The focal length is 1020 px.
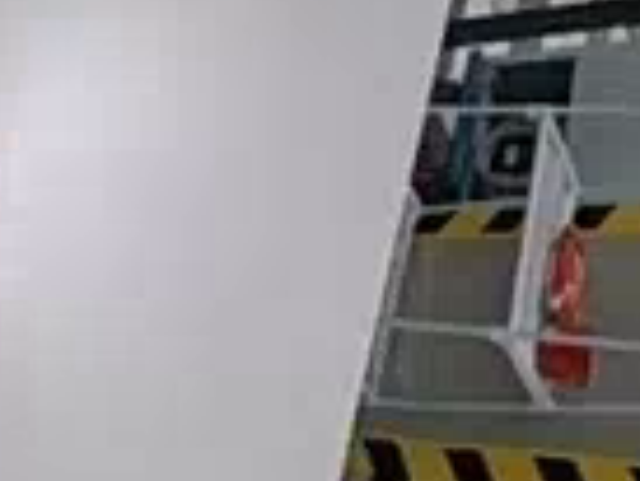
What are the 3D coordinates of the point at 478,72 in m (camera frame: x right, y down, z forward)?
(0.417, -0.456, 2.773)

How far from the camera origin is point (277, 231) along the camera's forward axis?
0.472 m

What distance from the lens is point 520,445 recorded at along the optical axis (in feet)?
7.079

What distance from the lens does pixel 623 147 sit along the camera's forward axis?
8.081 feet

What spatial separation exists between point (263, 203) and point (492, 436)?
1.812m

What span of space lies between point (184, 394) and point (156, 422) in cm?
2.1

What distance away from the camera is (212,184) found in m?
0.429

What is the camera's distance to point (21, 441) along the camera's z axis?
1.073 ft

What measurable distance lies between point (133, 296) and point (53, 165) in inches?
2.52

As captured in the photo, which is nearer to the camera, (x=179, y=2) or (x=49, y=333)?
(x=49, y=333)

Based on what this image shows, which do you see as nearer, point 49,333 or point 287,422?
point 49,333

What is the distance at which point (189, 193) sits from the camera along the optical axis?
41.3cm

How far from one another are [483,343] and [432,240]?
346mm

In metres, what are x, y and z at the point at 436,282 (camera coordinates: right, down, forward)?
(0.269, 0.098, 2.484)

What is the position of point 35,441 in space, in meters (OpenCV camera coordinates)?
(-0.095, 0.067, 0.333)

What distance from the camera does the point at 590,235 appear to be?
7.857 ft

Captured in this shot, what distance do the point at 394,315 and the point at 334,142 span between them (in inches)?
77.27

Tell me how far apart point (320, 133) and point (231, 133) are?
0.259ft

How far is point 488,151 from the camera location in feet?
8.666

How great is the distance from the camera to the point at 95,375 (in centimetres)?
35.9
